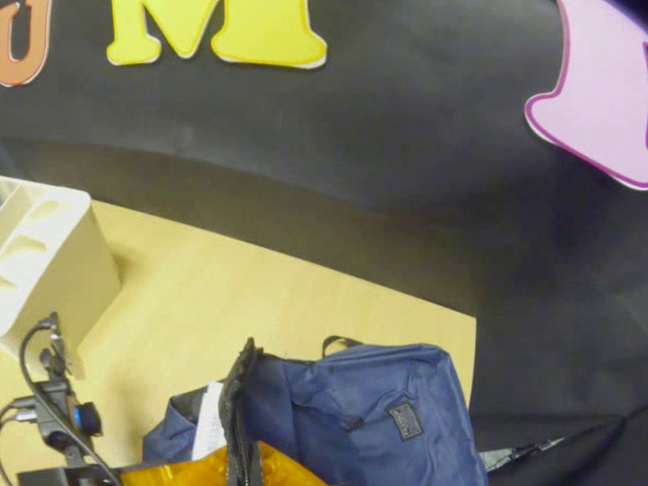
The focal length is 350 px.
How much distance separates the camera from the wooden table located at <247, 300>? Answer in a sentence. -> Measured from the camera, the wooden table located at <247, 300> is 51.3 cm away.
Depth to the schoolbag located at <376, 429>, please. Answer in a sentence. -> From the viewpoint of this photo, the schoolbag located at <376, 429> is 33.7 cm away.
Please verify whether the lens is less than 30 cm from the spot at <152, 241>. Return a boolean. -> False
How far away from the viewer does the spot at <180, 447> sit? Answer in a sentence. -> From the lens, the spot at <180, 447> is about 30.6 cm away.
